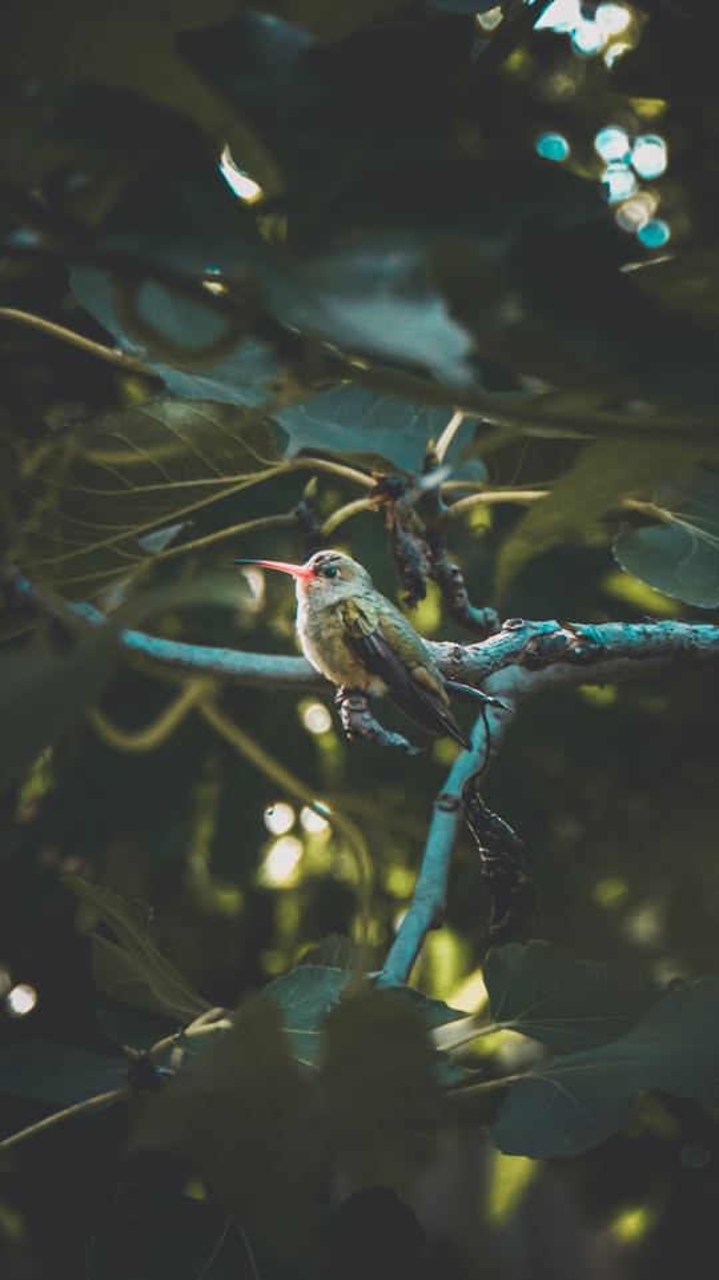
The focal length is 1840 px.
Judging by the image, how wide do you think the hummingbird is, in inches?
1.1 inches

